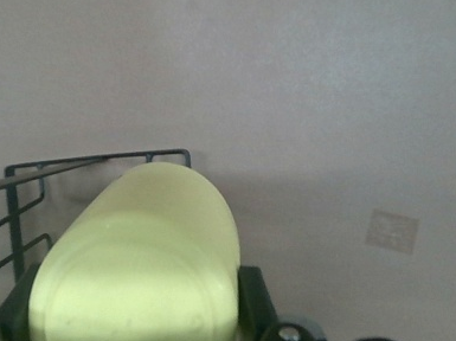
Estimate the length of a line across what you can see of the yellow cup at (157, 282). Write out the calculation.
Actual span: about 5.6 cm
Edges: (34, 282), (236, 282)
Apparent span = 236 - 34 = 202 px
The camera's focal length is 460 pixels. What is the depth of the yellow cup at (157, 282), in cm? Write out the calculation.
Depth = focal length * actual span / apparent span = 460 * 5.6 / 202 = 12.8 cm
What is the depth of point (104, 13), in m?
0.325
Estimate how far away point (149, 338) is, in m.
0.123
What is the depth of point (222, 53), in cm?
31.3
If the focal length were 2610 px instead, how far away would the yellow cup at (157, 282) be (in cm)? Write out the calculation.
Depth = focal length * actual span / apparent span = 2610 * 5.6 / 202 = 72.4 cm
